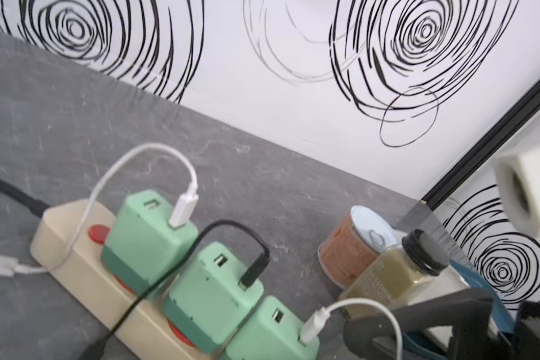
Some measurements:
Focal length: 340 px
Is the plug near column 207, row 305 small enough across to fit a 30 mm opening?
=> No.
